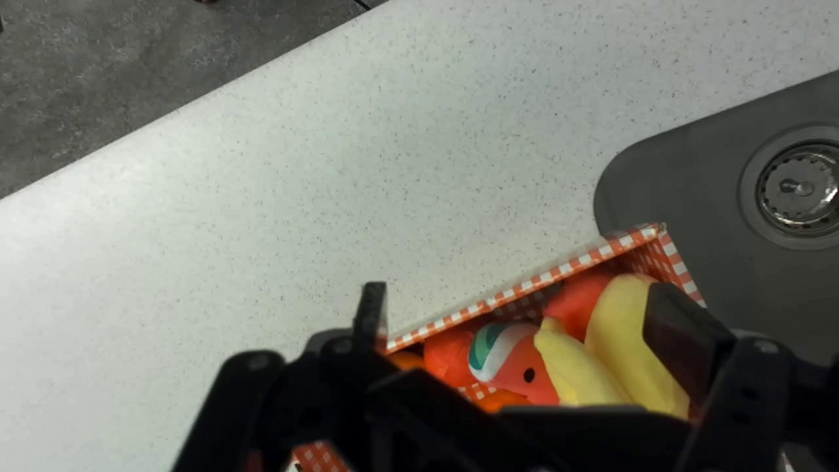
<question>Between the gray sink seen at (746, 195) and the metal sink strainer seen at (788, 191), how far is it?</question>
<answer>About 2.3 cm.</answer>
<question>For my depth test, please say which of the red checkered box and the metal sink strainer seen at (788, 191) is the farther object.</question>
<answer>The metal sink strainer.</answer>
